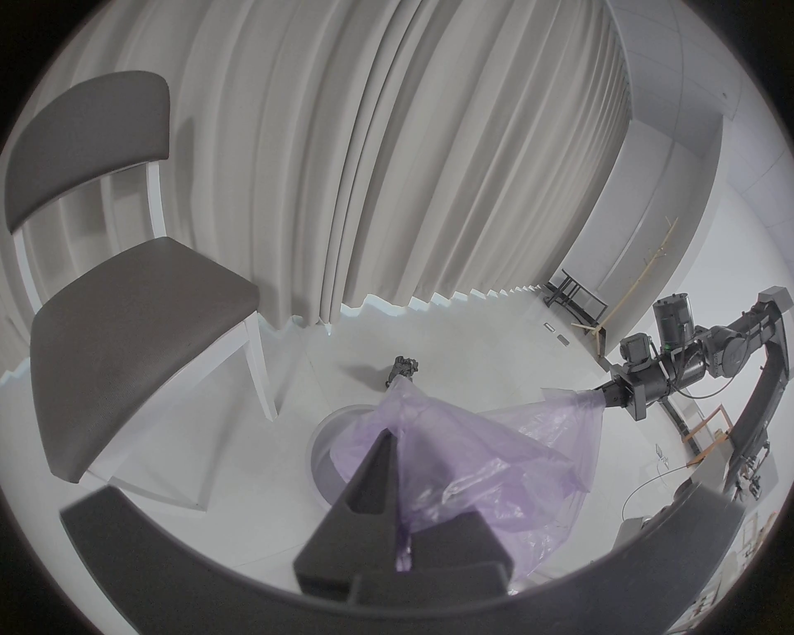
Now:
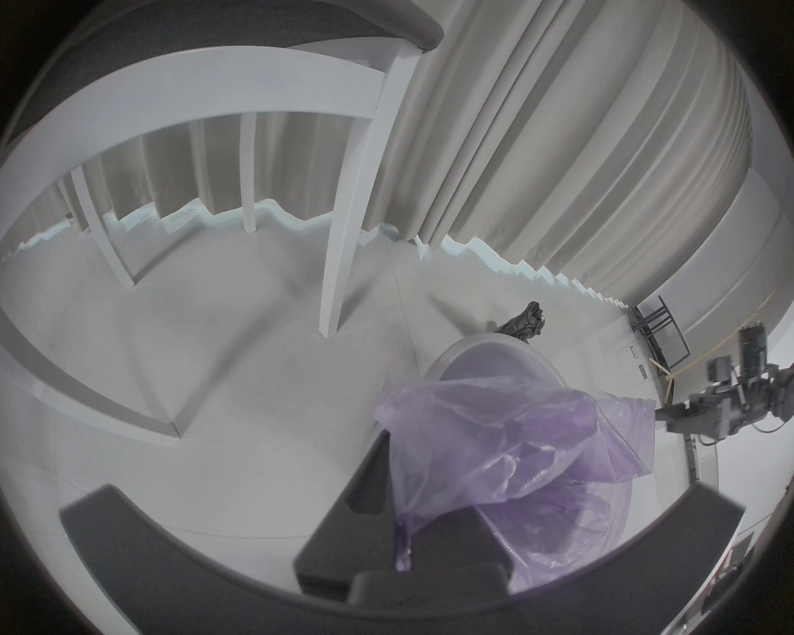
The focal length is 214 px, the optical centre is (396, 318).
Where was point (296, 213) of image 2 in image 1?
hidden
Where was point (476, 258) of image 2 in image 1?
[375, 310]
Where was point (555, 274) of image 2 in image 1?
[449, 296]
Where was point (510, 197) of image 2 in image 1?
[385, 260]
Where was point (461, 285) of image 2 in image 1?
[362, 345]
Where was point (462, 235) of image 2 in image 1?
[354, 301]
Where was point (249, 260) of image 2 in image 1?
[204, 380]
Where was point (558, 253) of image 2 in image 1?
[443, 279]
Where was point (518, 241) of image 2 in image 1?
[402, 285]
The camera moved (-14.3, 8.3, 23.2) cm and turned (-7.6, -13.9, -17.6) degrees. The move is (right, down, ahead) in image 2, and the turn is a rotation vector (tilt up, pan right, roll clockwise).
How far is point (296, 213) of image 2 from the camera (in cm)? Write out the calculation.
In image 1: hidden, so can't triangulate
Depth by eye ≈ 52.0 cm
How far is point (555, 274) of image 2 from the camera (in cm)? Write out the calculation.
In image 1: (449, 296)
Lens distortion: too large to triangulate
Depth by eye ≈ 94.8 cm
